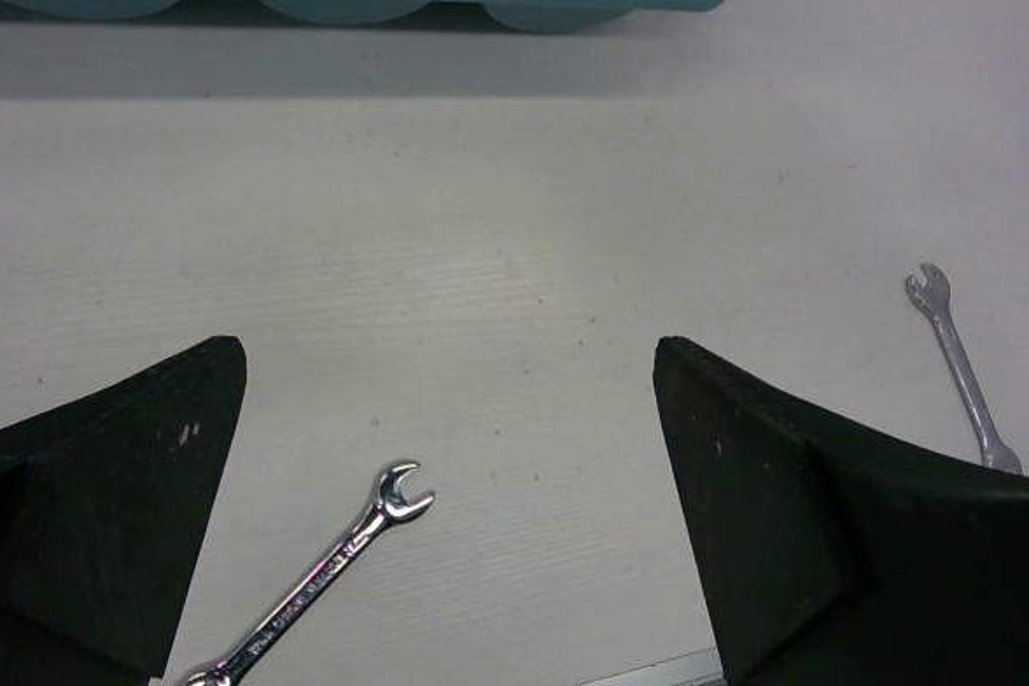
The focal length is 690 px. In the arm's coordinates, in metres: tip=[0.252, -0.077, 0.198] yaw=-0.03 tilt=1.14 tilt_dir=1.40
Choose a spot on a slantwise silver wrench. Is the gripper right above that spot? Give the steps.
Slantwise silver wrench: at (315, 581)
Spot straight below the gripper: (347, 399)
Gap right in the image ≈ -0.012 m
Gap up in the image ≈ -0.085 m
Image right, in the arm's axes = (cos(yaw), sin(yaw)) = (cos(-0.03), sin(-0.03)) = (1.000, -0.030)
Image up, in the arm's axes = (-sin(yaw), cos(yaw)) = (0.030, 1.000)
Move = gap right × image right + gap up × image up = -0.012 × (1.000, -0.030) + (-0.085) × (0.030, 1.000) = (-0.015, -0.085) m
Goal = tip + move = (0.252, -0.077) + (-0.015, -0.085) = (0.237, -0.162) m
Distance to move = √((-0.015)² + (-0.085)²) = 0.086 m
Lined up (within 0.02 m)? 0.086 ≥ 0.02, so no
